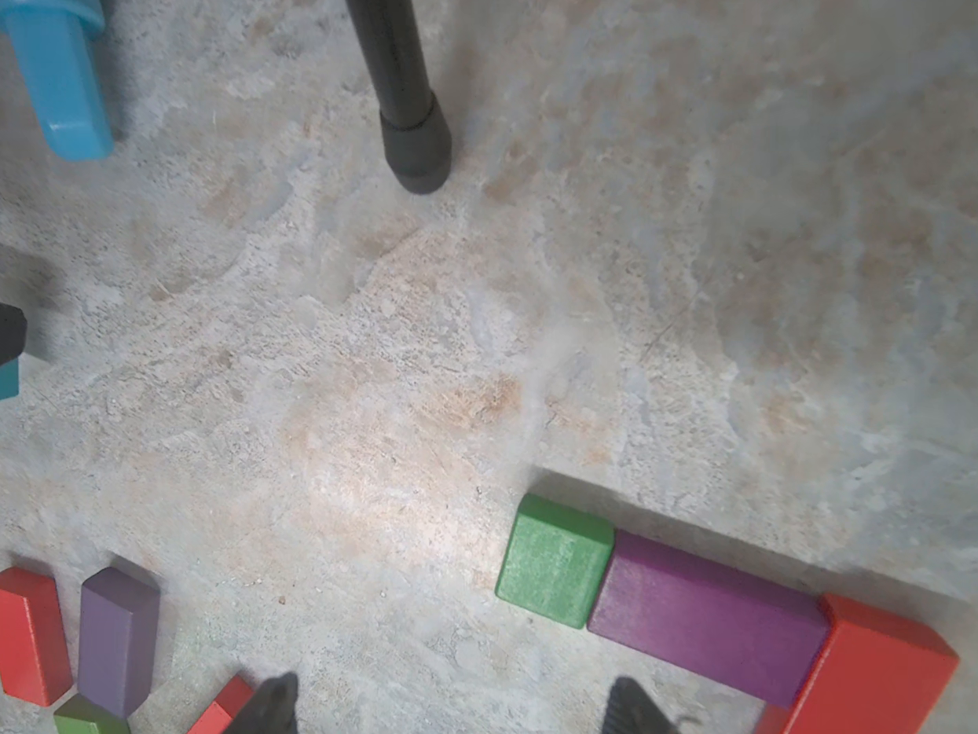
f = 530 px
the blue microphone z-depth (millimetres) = 160
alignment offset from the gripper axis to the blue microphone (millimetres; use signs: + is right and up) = (-124, 114)
